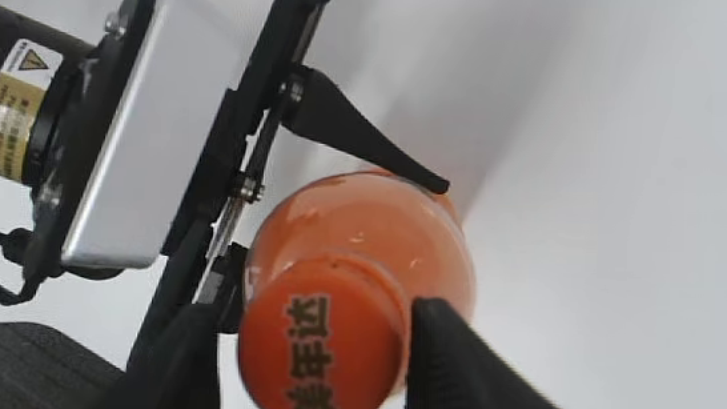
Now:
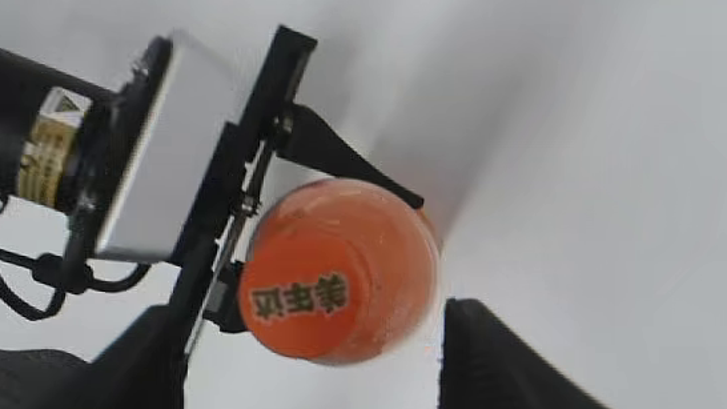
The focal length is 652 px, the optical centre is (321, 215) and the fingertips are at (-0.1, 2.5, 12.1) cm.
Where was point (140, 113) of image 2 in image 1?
[115, 87]
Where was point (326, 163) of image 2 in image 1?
[340, 139]
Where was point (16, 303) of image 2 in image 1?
out of view
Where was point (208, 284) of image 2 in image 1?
[201, 274]
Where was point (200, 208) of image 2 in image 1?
[194, 191]
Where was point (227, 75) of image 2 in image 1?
[223, 31]
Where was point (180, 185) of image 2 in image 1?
[171, 170]
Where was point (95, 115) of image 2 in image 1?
[66, 76]
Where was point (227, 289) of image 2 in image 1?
[223, 281]
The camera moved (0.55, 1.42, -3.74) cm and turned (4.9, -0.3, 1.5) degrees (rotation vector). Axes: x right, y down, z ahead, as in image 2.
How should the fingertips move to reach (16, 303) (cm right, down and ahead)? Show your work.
Same point in image 1: out of view, so can't triangulate
Depth ≈ 30.7 cm
Right of the camera ≈ -14.2 cm
Down from the camera ≈ 4.1 cm
Offset = (right, down, depth) - fingertips = (-14.2, 4.1, 30.7) - (-0.1, 2.5, 12.1) = (-14.1, 1.6, 18.6) cm
Between the fingers? no
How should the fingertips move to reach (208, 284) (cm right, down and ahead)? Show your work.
Same point in image 1: (201, 274)
Lens distortion: small
Corrected for the turn = (201, 274) rotated by (-4.9, 0.3, -1.5) degrees = (205, 334)
Parallax in y = 334 - 284 = 50 px
Pixels from centre = 334 - 215 = 119 px
Depth = (focal length · move down - pixels from centre · move ahead) / parallax = (652 · 1.42 - 119 · (-3.74)) / 50 = (925.84 - (-445.06)) / 50 = 1370.9 / 50 = 27.4 cm
Right of the camera = (x - centre x) · depth / focal length = (208 - 321) · 27.4 / 652 = -4.7 cm
Down from the camera = (y - centre y) · depth / focal length = (284 - 215) · 27.4 / 652 = 2.9 cm
Offset = (right, down, depth) - fingertips = (-4.7, 2.9, 27.4) - (-0.1, 2.5, 12.1) = (-4.6, 0.4, 15.3) cm
Between the fingers? no
